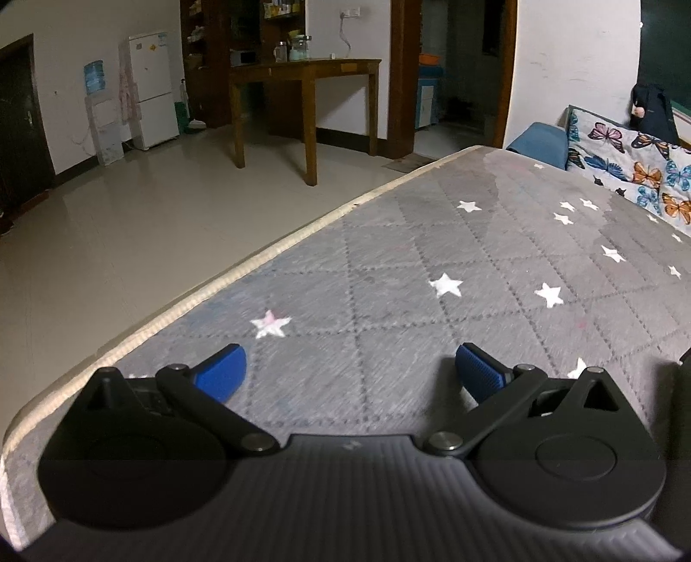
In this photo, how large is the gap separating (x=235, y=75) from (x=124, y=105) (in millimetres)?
2340

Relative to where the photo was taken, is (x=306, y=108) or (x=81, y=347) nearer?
(x=81, y=347)

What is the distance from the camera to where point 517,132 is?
1.692 metres

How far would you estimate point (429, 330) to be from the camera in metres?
0.173

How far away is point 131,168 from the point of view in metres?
2.577

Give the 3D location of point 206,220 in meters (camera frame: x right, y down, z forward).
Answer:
(-0.797, -0.268, 1.640)

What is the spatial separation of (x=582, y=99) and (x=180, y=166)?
3044 mm

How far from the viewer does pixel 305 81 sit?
1.551 m

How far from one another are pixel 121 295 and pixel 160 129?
2.894m

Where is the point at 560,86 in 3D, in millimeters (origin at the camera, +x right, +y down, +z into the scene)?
(1231, -1073, 1361)

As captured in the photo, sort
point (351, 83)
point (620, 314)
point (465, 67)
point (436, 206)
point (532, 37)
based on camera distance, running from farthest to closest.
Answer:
point (465, 67), point (351, 83), point (532, 37), point (436, 206), point (620, 314)

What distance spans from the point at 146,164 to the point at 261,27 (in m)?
1.768

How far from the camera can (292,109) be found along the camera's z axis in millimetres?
2706

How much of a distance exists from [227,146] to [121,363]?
3.098m

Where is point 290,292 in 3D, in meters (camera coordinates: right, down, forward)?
(-0.038, 0.015, 0.198)

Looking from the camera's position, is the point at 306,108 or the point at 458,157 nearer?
the point at 458,157

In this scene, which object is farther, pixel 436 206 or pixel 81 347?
pixel 81 347

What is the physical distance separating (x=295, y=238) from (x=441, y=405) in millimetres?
165

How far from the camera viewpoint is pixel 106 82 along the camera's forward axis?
2.472 m

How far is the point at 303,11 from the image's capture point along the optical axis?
2.046 metres

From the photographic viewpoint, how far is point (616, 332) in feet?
0.530

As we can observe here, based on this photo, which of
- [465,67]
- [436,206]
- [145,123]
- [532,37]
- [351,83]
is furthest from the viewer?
[465,67]

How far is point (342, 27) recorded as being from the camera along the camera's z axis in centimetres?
197.1
